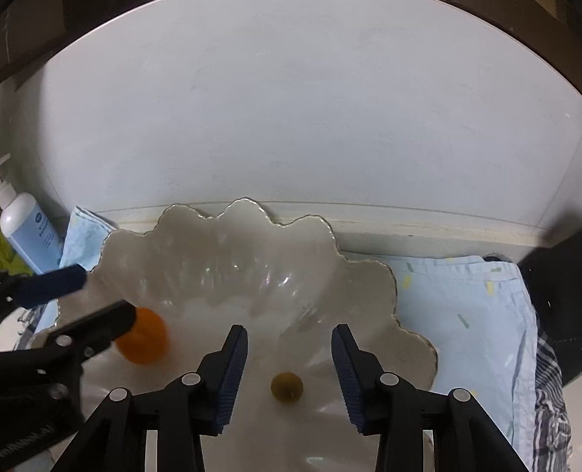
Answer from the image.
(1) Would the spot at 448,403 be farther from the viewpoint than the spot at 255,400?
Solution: No.
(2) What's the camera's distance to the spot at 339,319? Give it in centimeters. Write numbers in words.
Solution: Seventeen centimetres.
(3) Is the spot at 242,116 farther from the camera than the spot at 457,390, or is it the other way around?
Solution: The spot at 242,116.
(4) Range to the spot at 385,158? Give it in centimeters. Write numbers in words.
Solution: Nineteen centimetres.
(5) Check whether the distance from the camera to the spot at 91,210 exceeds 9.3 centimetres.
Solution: Yes.
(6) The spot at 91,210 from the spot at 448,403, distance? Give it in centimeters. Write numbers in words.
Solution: Thirty-four centimetres.
